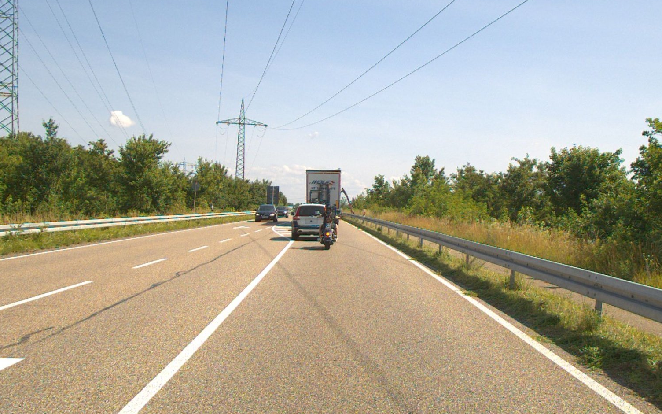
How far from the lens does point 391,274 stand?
632 inches

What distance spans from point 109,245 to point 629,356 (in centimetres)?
2147

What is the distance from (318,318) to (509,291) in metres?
4.16

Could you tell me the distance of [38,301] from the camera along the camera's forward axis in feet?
35.6

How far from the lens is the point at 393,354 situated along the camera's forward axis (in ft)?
24.1

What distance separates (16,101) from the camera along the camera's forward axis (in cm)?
7293

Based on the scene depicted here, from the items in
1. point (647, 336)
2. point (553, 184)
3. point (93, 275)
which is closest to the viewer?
point (647, 336)

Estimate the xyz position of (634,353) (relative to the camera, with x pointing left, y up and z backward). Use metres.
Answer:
(-2.97, -1.36, -6.93)

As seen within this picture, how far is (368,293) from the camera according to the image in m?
12.4

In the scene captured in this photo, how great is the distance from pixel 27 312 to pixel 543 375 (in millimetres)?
6999

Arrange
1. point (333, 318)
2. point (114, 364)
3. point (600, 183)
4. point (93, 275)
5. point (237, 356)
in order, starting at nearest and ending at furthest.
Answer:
1. point (114, 364)
2. point (237, 356)
3. point (333, 318)
4. point (93, 275)
5. point (600, 183)

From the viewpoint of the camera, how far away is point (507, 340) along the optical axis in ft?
27.2

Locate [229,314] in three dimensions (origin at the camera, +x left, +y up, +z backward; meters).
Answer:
(1.40, -1.42, -9.91)

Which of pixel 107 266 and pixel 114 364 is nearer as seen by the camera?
pixel 114 364

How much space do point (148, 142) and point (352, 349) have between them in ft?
158

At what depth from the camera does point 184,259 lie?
63.7 ft

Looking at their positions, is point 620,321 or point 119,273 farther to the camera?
point 119,273

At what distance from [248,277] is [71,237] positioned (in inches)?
465

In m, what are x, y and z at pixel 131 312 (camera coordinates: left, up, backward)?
(2.76, -1.40, -9.89)

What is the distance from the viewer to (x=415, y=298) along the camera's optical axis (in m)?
11.9

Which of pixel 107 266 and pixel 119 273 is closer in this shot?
pixel 119 273

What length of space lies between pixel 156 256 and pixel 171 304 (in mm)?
9836

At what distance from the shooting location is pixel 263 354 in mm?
7319
